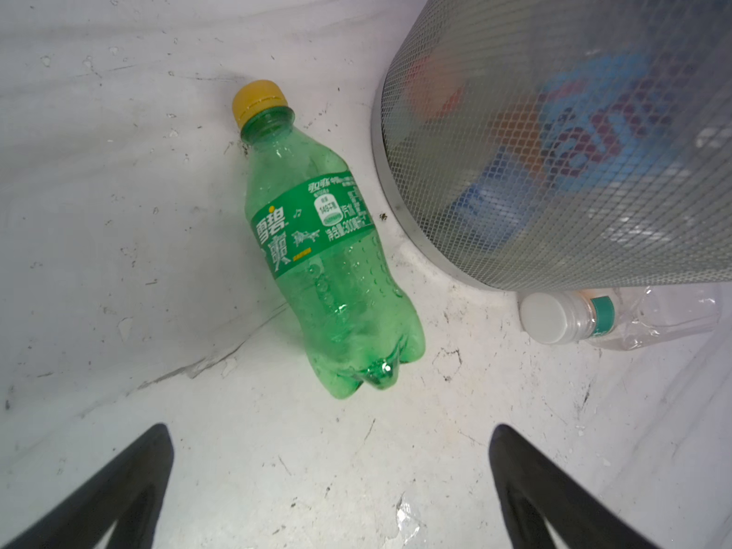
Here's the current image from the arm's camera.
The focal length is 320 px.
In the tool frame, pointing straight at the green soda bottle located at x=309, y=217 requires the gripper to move up.
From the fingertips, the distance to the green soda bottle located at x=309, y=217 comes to 88 mm.
